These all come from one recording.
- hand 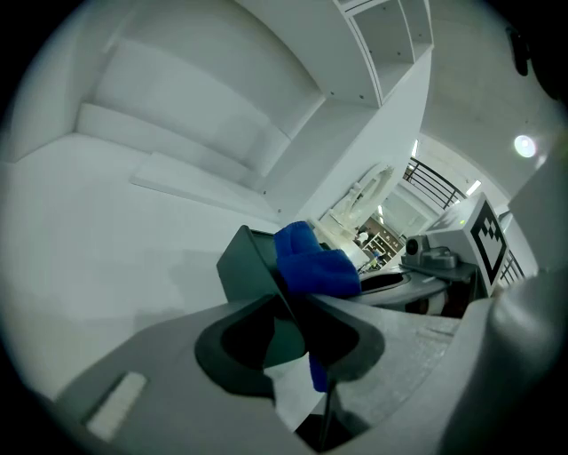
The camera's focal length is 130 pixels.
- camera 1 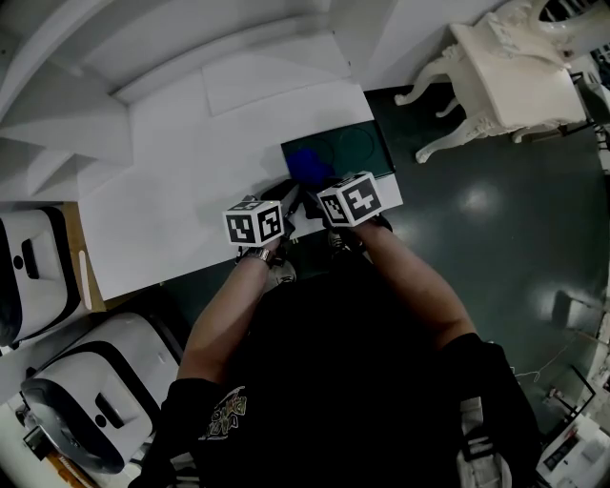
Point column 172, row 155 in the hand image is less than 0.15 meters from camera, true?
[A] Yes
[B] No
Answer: [B] No
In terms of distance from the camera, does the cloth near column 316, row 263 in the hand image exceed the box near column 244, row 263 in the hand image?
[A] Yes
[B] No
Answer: [B] No
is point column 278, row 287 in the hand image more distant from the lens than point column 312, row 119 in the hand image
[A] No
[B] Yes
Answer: [A] No
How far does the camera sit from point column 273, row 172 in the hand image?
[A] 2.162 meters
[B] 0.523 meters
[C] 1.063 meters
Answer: [B] 0.523 meters
